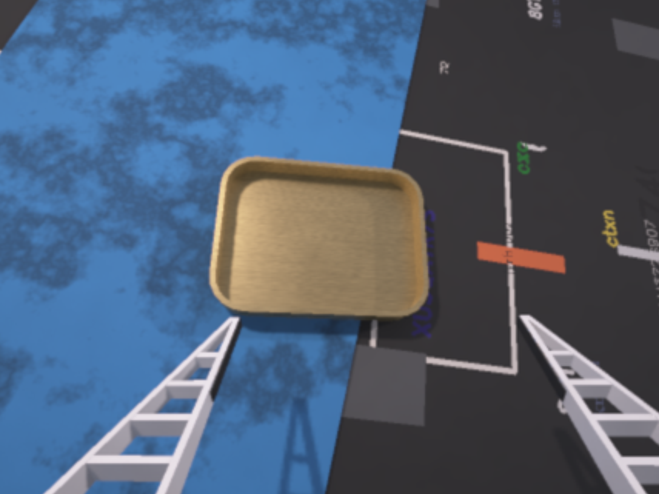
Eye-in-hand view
(1) The tray at pixel (319, 240) — depth? Use m. Use a full sentence.
Solution: The distance from the camera to the tray at pixel (319, 240) is 0.216 m.
(2) What distance separates pixel (485, 356) from the tray at pixel (319, 240)? Use m. Use a full sentence.
Solution: The direct distance between pixel (485, 356) and the tray at pixel (319, 240) works out to 0.111 m.
(3) So how far is pixel (538, 197) from pixel (616, 77)? Use m. Use a full sentence.
Solution: The distance separating pixel (538, 197) and pixel (616, 77) is roughly 0.141 m.
(4) Using depth, how far is pixel (357, 79) from pixel (401, 294)? Use m. Use a full sentence.
Solution: Taking depth into account, pixel (357, 79) and pixel (401, 294) are 0.148 m apart.
(5) Camera distance of pixel (401, 294)? Use m. Use a full sentence.
Solution: Seen from the camera, pixel (401, 294) lies at a depth of 0.211 m.
(6) distance from camera to pixel (592, 316)? Use m. Use a full sentence.
Solution: In camera coordinates, pixel (592, 316) has a depth of 0.228 m.
(7) Using depth, how far is pixel (592, 316) from pixel (354, 193)? Use m. Use a full sentence.
Solution: The distance separating pixel (592, 316) and pixel (354, 193) is roughly 0.159 m.
